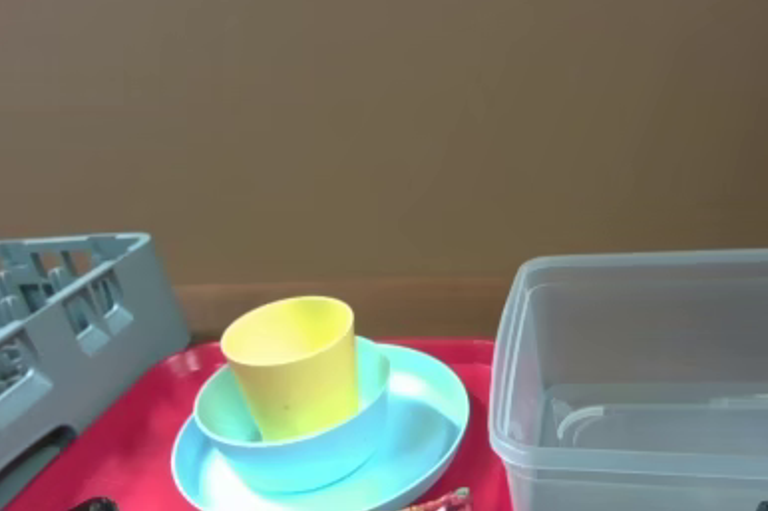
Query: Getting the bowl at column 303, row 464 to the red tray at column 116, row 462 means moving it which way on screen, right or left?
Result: left
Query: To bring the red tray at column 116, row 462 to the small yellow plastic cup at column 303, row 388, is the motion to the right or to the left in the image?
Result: right
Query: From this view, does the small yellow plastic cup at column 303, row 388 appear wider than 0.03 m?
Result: yes
